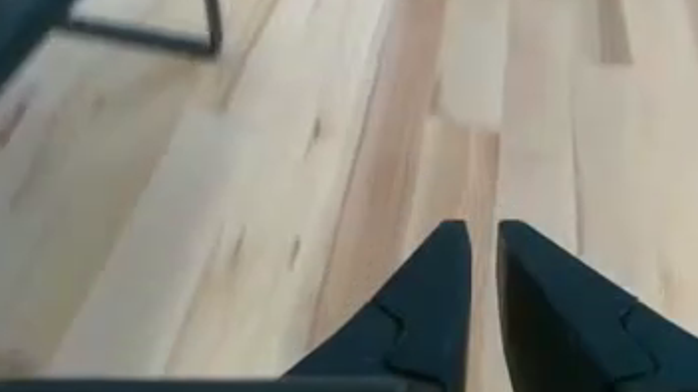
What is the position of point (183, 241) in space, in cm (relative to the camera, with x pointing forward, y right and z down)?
(32.9, -7.9, 2.2)

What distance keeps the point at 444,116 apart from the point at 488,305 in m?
0.128

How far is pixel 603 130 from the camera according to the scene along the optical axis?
38.9cm

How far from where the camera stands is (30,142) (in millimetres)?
363

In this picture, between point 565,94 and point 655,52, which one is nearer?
point 565,94

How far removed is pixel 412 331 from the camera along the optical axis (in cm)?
6.8

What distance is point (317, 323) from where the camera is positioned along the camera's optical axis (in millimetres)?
304

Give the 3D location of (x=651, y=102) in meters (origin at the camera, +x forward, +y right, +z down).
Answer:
(0.407, 0.202, -0.062)

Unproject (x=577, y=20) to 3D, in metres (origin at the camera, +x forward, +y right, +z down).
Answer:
(0.457, 0.171, -0.131)

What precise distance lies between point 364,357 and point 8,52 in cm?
18.2

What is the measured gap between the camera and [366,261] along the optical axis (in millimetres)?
325

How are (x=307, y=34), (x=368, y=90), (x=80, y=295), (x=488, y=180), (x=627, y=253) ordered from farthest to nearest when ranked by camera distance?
(x=307, y=34) → (x=368, y=90) → (x=488, y=180) → (x=627, y=253) → (x=80, y=295)

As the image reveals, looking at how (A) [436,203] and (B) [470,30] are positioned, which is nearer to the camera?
(A) [436,203]

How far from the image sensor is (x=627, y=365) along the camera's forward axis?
59mm

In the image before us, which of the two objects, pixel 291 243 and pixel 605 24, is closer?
pixel 291 243

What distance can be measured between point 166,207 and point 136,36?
13.9 cm

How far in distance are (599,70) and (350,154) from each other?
19.1 centimetres

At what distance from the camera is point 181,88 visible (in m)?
0.394

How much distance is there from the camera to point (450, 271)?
0.276ft

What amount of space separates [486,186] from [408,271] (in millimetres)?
282

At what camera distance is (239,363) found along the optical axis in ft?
0.959

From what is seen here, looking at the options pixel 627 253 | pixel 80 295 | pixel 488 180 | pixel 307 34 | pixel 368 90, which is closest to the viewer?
pixel 80 295
